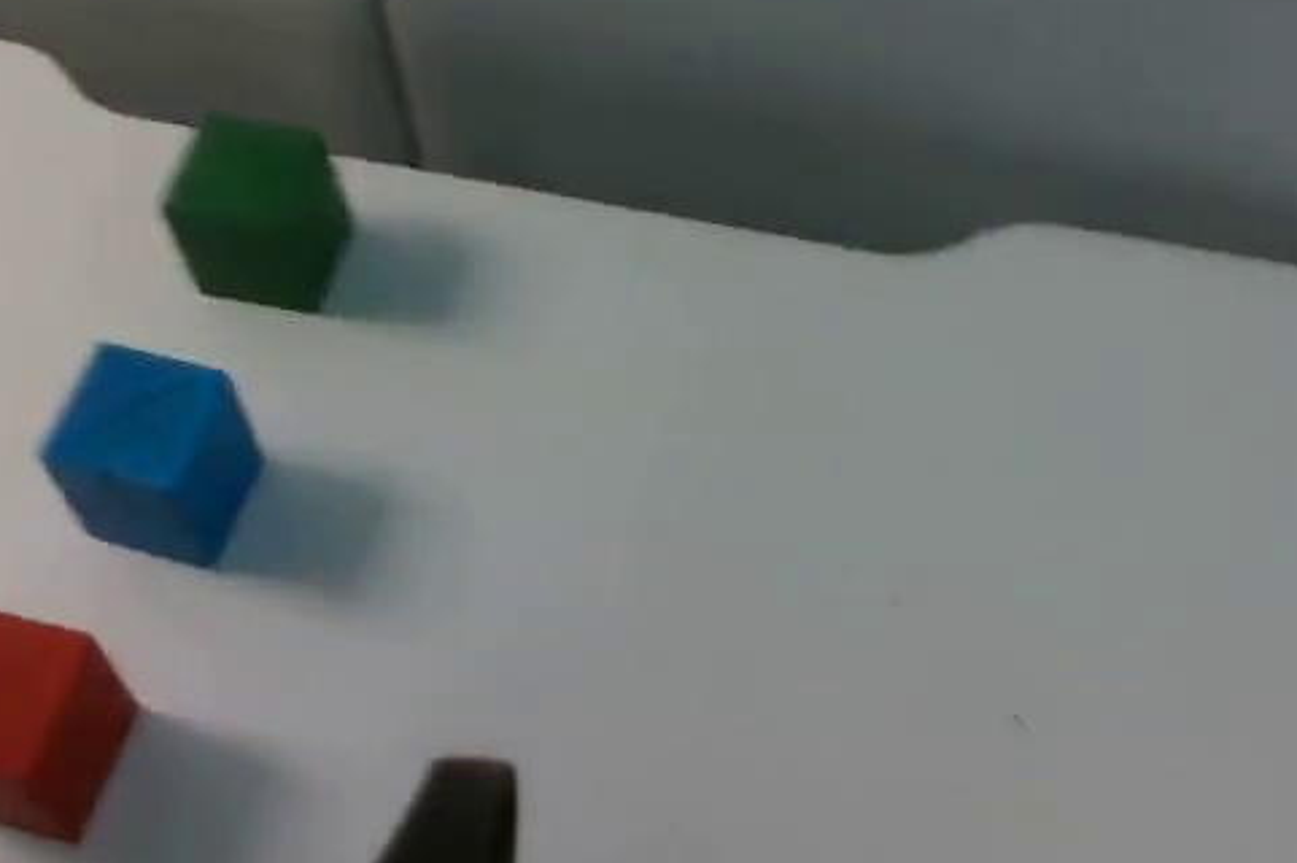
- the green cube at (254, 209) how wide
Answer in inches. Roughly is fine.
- ~3 inches
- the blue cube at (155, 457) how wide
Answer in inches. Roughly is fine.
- ~3 inches
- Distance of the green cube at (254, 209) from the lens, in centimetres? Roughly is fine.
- ~60 centimetres
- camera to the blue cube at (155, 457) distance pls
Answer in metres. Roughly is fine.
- ~0.54 metres
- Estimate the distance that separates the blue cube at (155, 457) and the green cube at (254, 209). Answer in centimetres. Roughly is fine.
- ~11 centimetres
